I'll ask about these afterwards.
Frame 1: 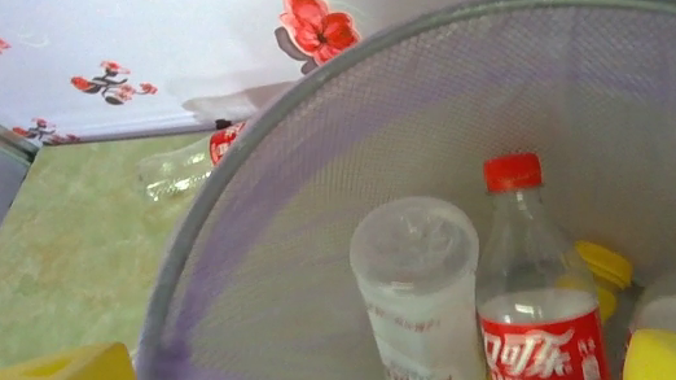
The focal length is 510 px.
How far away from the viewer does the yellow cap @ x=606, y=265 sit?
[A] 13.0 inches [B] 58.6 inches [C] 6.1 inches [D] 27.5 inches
A
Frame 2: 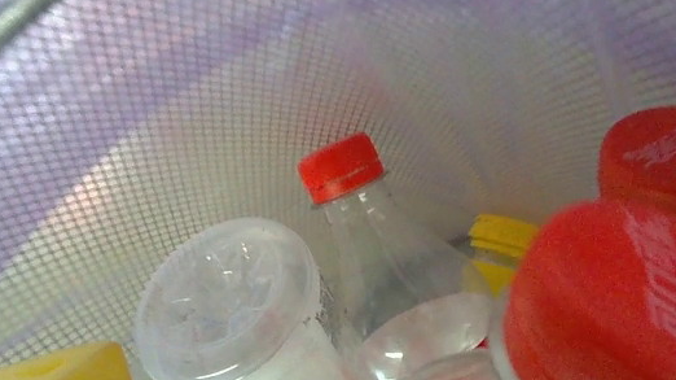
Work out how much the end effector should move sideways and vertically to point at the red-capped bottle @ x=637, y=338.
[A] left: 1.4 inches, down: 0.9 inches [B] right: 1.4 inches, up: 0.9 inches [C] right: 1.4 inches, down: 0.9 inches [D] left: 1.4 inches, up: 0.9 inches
B
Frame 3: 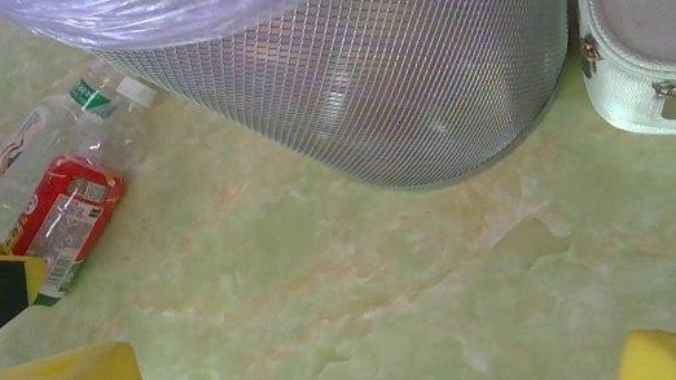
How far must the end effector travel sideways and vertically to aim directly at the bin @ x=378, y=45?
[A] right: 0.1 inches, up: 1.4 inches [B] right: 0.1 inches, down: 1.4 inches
A
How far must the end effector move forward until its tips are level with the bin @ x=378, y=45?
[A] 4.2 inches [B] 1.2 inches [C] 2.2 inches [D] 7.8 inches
A
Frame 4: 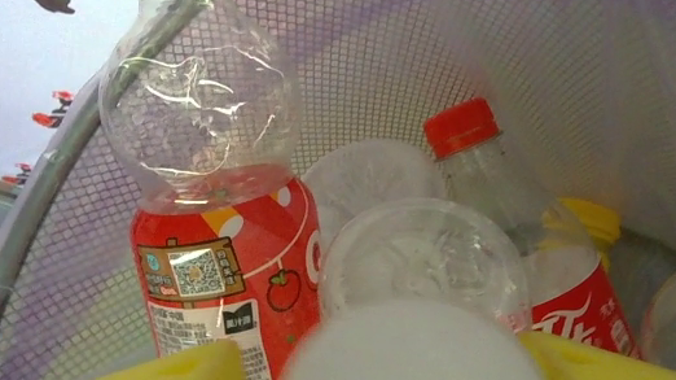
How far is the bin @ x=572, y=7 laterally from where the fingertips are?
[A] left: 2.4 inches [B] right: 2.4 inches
B
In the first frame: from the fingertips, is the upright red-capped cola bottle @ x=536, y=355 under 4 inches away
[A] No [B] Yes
A
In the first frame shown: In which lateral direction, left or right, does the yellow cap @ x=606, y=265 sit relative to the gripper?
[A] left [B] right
B
